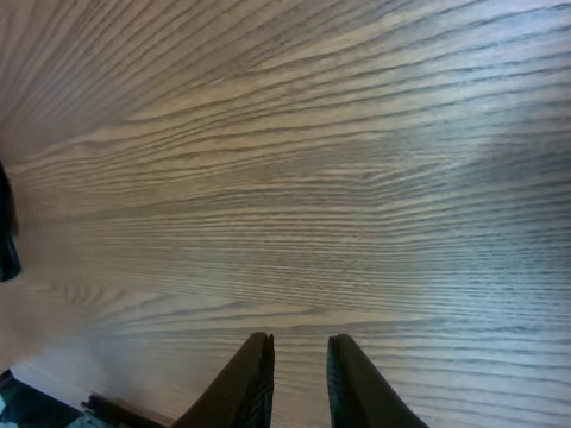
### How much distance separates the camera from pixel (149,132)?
30.3cm

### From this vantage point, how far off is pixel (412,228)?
20.8cm

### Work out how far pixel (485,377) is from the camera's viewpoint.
21.6cm

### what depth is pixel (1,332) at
80.1cm

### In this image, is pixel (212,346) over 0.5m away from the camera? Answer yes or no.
no

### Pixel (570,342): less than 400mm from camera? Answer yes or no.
yes

